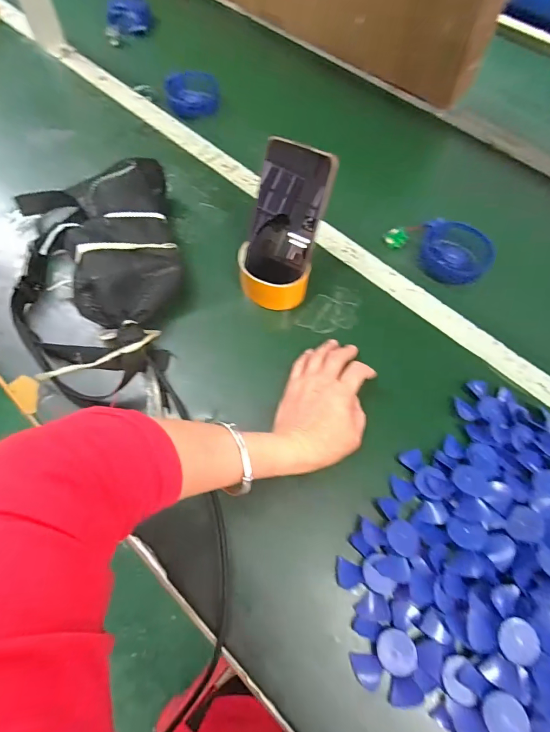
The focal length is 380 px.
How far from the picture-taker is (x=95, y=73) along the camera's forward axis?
65.6 centimetres

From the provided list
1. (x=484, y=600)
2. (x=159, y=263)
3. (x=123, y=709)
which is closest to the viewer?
(x=484, y=600)

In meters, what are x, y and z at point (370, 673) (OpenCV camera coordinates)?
(0.078, 0.252, 0.314)

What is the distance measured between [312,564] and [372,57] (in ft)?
2.669

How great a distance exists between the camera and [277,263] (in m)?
0.446

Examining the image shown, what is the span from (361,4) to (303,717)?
941 millimetres

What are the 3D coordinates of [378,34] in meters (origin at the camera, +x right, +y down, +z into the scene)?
(0.173, -0.557, 0.646)

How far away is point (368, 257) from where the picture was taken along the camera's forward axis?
51.2 cm

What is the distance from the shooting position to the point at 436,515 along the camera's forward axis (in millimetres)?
357

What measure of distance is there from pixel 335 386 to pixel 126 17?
846 mm

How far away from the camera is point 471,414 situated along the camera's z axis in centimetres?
40.9

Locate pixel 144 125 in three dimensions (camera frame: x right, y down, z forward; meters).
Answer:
(-0.210, -0.389, 0.620)

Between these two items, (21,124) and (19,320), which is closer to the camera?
(19,320)

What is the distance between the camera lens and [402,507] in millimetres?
375

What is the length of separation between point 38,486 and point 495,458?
39.6 cm

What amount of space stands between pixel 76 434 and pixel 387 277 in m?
0.404

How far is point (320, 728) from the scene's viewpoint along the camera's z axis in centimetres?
30.7

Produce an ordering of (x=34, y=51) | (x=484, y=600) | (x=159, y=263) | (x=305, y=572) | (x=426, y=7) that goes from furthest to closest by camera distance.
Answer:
(x=34, y=51), (x=426, y=7), (x=159, y=263), (x=305, y=572), (x=484, y=600)

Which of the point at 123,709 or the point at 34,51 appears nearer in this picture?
the point at 34,51

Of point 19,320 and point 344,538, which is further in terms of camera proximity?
point 19,320

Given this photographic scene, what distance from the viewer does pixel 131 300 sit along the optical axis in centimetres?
42.1

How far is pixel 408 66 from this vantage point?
64.8cm

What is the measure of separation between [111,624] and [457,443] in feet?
2.912
